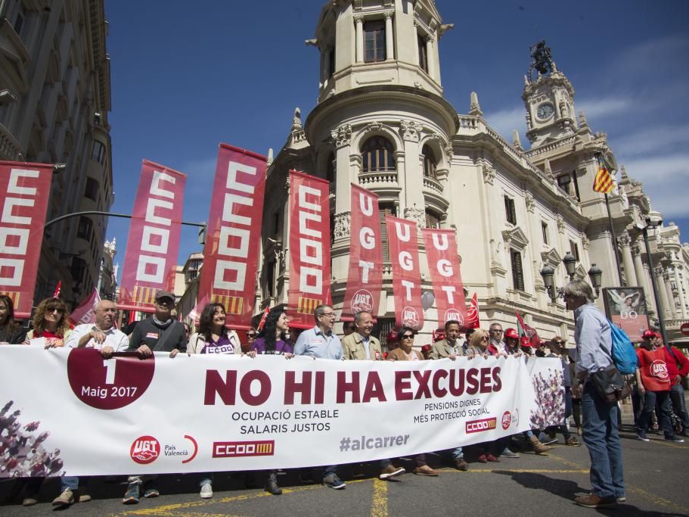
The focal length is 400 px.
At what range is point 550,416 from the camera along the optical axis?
6989 mm

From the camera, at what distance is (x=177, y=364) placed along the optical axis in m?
4.15

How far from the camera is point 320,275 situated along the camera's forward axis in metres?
8.35

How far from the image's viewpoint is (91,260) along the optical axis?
27993mm

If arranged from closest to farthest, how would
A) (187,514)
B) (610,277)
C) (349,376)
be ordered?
(187,514)
(349,376)
(610,277)

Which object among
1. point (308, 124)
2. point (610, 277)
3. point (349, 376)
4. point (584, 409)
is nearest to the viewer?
point (584, 409)

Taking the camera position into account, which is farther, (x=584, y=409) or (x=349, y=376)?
(x=349, y=376)

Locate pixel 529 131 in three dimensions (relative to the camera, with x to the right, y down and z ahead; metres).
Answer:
(20.76, -14.33, 45.44)

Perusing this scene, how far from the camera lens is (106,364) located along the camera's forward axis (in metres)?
3.95

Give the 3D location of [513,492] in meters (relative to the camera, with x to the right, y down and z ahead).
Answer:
(1.80, 2.48, 4.28)

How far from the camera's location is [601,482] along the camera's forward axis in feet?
12.6

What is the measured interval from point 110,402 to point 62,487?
33.9 inches

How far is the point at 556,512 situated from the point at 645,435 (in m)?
6.07

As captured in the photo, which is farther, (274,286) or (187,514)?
(274,286)

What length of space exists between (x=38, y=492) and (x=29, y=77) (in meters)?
14.0

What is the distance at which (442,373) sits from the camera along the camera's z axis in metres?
5.57

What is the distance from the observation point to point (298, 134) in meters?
25.7

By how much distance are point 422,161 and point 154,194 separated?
14870 mm

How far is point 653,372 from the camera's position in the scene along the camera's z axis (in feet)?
26.5

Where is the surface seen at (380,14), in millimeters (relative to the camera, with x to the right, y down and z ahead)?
(1933, -13408, 21949)

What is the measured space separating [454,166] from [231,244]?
18770 millimetres

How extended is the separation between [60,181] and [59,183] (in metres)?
0.20

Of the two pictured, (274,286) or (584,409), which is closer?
(584,409)
